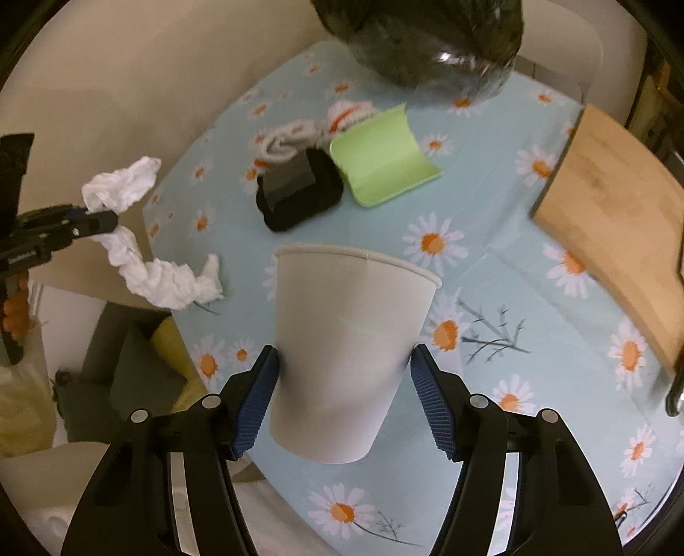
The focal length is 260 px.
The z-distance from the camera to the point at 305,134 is 233mm.
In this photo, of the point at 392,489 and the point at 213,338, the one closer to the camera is the point at 392,489.
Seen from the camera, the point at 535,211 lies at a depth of 180mm.
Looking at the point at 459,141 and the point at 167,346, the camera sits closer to the point at 459,141.
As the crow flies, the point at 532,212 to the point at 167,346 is 957mm.
